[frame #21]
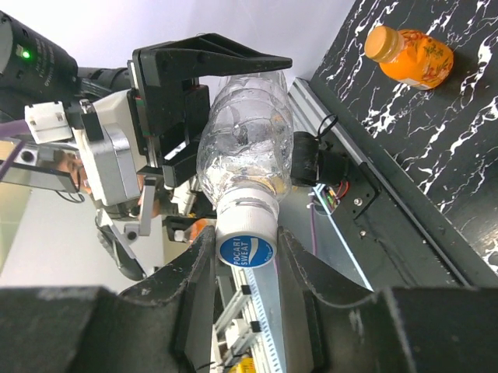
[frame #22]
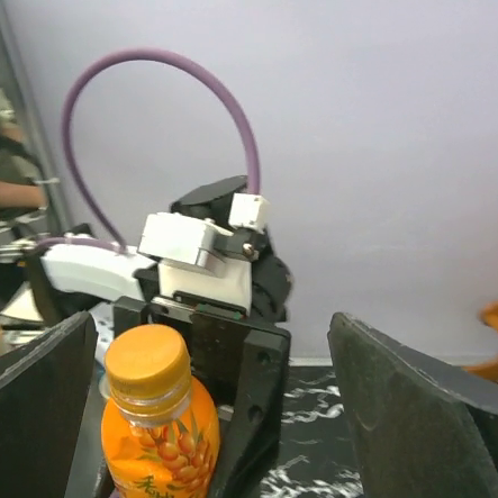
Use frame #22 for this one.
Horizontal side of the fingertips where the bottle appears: left
